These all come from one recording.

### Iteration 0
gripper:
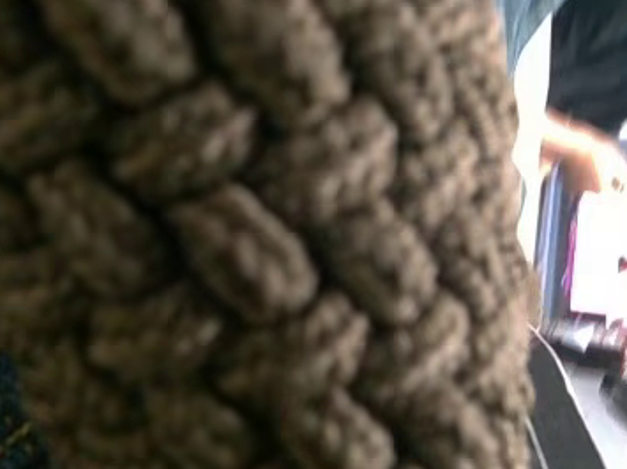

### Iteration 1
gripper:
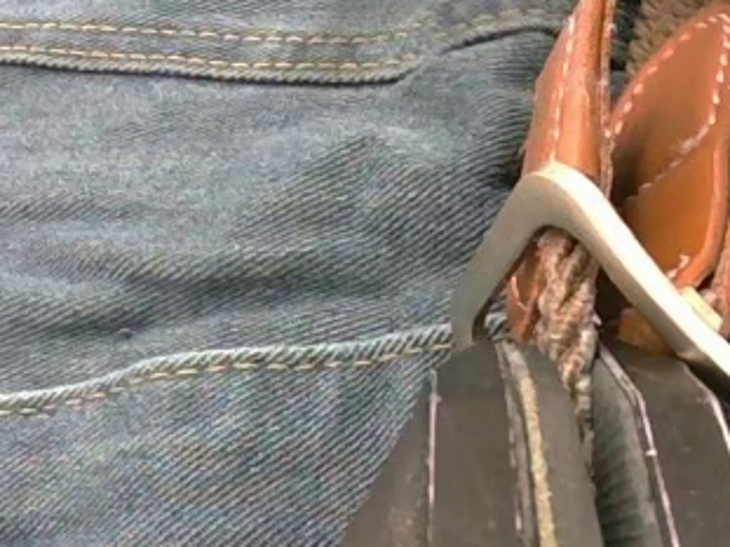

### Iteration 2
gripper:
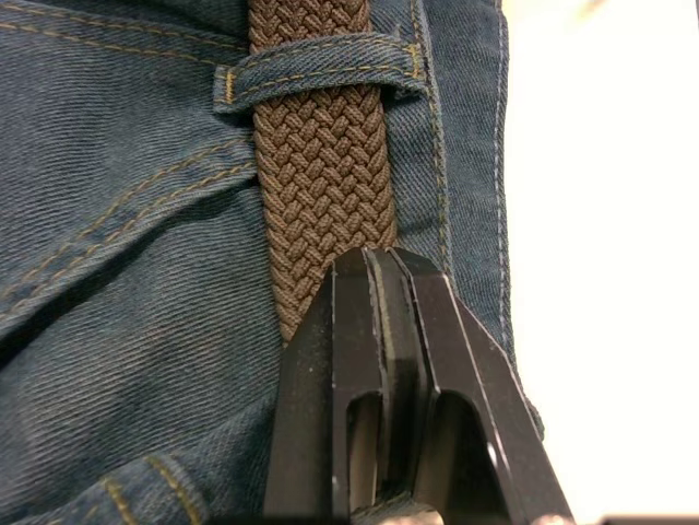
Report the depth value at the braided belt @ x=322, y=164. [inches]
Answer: 3.9 inches
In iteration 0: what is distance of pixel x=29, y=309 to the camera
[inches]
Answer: 2.2 inches
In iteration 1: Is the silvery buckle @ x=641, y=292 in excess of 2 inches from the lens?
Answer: Yep
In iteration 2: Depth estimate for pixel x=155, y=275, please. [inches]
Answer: 3.4 inches
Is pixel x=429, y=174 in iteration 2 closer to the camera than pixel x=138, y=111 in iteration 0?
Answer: Nope
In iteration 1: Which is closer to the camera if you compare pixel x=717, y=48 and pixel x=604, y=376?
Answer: Pixel x=604, y=376
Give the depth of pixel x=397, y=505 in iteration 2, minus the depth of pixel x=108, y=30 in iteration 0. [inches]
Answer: 0.8 inches
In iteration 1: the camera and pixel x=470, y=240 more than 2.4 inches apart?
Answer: Yep
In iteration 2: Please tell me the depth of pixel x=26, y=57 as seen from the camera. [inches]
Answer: 3.7 inches
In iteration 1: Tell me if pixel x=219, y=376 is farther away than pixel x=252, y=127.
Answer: Nope
